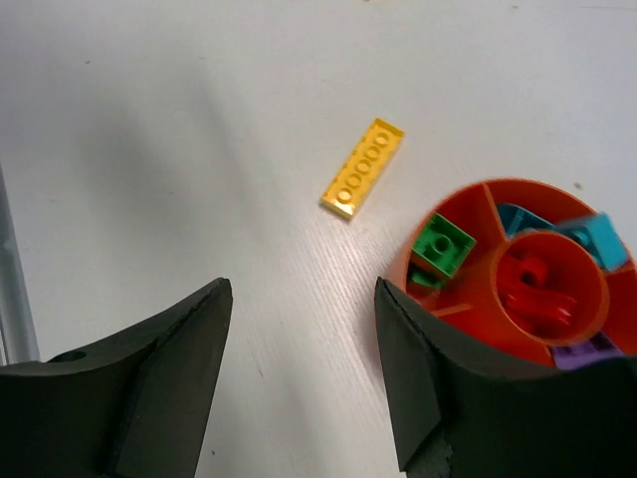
Would pulling the green lego @ [441, 249] to the right bring it closer to the centre of the photo?
No.
If the gripper always grabs whichever remaining object is closest to the camera, would it grab the purple lego @ [571, 358] earlier than the yellow lego @ [365, 163]?
Yes.
After mirroring the image top-to-bottom, is the green lego @ [441, 249] on the right or left side?
Right.
A graduated filter darkens the photo progressively toward its bottom edge. Which of the purple lego @ [571, 358] or the yellow lego @ [365, 163] gets darkened more?
The purple lego.
If the purple lego @ [571, 358] and the yellow lego @ [365, 163] were accidentally swapped, on which side of the yellow lego @ [365, 163] would the purple lego @ [571, 358] then be, left or right?
Left.
If this picture were rotated 180 degrees, would the purple lego @ [571, 358] end up to the right or left of the yellow lego @ [365, 163]?
Left.
